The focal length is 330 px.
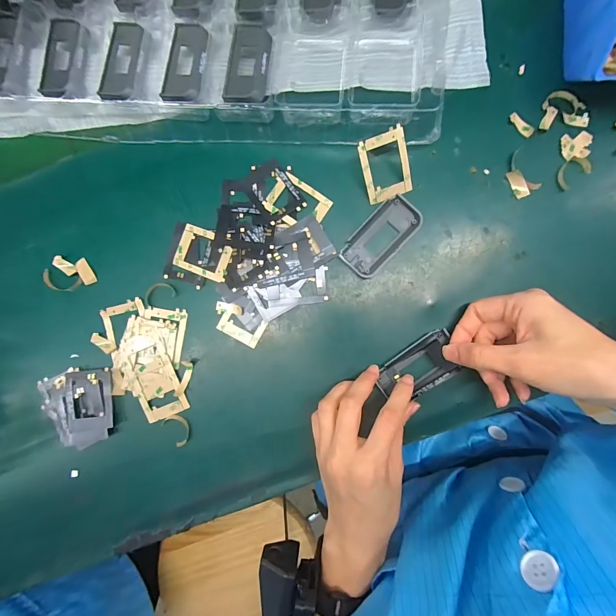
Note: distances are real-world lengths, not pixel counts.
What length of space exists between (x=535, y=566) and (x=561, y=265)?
238mm

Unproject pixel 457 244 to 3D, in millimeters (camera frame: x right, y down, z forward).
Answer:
(134, -57, 298)

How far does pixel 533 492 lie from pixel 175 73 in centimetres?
44.3

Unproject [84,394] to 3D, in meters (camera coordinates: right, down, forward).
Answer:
(-0.204, 0.078, 0.303)

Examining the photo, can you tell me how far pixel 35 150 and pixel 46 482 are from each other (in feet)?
1.040

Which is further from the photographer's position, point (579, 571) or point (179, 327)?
point (179, 327)

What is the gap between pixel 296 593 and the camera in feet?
0.825

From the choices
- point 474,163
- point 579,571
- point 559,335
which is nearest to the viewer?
point 579,571

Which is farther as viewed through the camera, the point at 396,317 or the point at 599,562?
the point at 396,317

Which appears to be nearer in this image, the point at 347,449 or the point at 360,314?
the point at 347,449

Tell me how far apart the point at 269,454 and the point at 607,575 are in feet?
0.754

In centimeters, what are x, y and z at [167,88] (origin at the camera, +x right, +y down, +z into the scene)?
(-12.6, -19.6, 29.7)

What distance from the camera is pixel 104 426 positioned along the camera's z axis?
0.298 meters

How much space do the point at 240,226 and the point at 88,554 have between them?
0.328 meters

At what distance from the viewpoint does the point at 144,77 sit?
0.306m

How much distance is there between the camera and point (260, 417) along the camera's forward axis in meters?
0.302

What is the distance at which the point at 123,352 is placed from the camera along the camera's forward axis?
0.303 meters

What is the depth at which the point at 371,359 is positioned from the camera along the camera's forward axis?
300 millimetres

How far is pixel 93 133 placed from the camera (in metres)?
0.316

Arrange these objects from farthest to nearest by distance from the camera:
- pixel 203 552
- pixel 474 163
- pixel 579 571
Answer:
pixel 203 552 → pixel 474 163 → pixel 579 571

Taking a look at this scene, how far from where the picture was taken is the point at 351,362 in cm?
30.2

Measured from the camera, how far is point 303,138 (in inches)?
11.92

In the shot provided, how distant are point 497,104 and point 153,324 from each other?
1.212 feet
